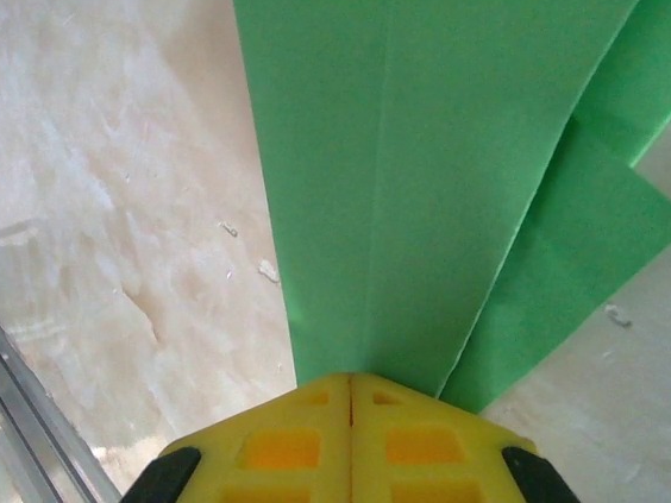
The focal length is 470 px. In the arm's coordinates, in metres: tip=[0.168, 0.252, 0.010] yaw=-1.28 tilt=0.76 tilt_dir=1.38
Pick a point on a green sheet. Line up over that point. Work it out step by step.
Green sheet: pixel (421, 63)
Where the gripper would land: (360, 394)
Offset right in the picture ≈ 0.015 m
Offset up in the picture ≈ 0.063 m
Picture right, in the arm's axes = (cos(yaw), sin(yaw)) = (cos(-1.28), sin(-1.28)) = (0.287, -0.958)
Picture up, in the arm's axes = (-sin(yaw), cos(yaw)) = (0.958, 0.287)
Move = offset right × picture right + offset up × picture up = 0.015 × (0.287, -0.958) + 0.063 × (0.958, 0.287) = (0.065, 0.004) m
New position = tip + move = (0.168, 0.252) + (0.065, 0.004) = (0.233, 0.256) m
Distance to move = √(0.065² + 0.004²) = 0.065 m
Lined up already (within 0.02 m)? 0.065 ≥ 0.02, so no
